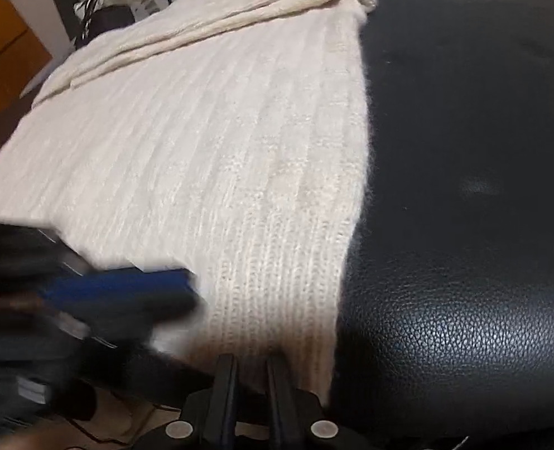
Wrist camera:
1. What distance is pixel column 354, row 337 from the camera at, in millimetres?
114 mm
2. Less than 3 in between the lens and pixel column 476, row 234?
No
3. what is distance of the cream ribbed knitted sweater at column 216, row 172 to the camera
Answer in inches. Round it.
7 in
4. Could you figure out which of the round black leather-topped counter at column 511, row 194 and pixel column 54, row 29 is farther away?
Pixel column 54, row 29
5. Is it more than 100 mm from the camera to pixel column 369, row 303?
Yes
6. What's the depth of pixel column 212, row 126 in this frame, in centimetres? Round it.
21 cm
